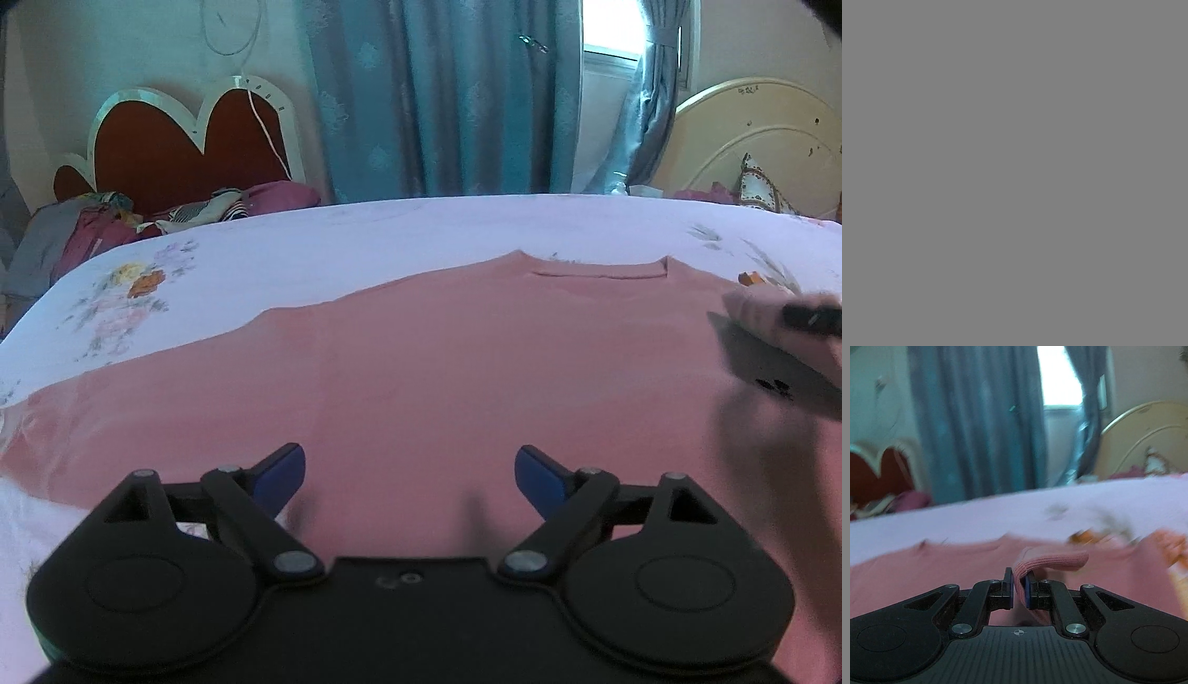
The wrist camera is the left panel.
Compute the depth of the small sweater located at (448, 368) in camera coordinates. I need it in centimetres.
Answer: 27.4 cm
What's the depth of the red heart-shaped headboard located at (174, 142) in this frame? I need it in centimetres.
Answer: 113.9 cm
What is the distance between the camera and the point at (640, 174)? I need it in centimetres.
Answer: 106.8 cm
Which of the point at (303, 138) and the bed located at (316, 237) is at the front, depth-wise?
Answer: the bed located at (316, 237)
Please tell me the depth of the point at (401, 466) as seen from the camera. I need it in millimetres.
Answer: 222 mm
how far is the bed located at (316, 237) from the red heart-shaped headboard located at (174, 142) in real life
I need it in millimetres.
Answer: 1255 mm
